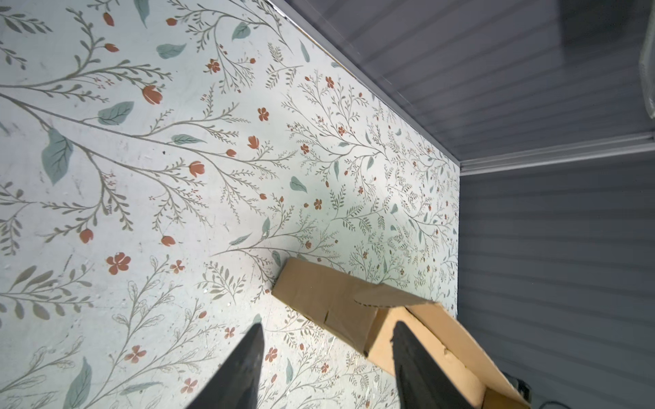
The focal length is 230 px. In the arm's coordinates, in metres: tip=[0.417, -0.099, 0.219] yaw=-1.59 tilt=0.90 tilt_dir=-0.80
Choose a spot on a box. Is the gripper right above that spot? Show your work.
Box: at (319, 297)
Where the gripper would land: (198, 275)
Offset right in the picture: about 0.089 m
Offset up in the picture: about -0.019 m
Picture right, in the arm's axes = (cos(yaw), sin(yaw)) = (cos(-1.59), sin(-1.59)) = (-0.019, -1.000)
Picture up, in the arm's axes = (-sin(yaw), cos(yaw)) = (1.000, -0.019)
Move = offset right * picture right + offset up * picture up = 0.089 * (-0.019, -1.000) + (-0.019) * (1.000, -0.019) = (-0.021, -0.089) m
New position = tip + move = (0.417, -0.099) + (-0.021, -0.089) = (0.396, -0.188) m
Length of the move = sqrt((-0.021)^2 + (-0.089)^2) = 0.091 m
Lined up (within 0.02 m)? 0.091 >= 0.02, so no
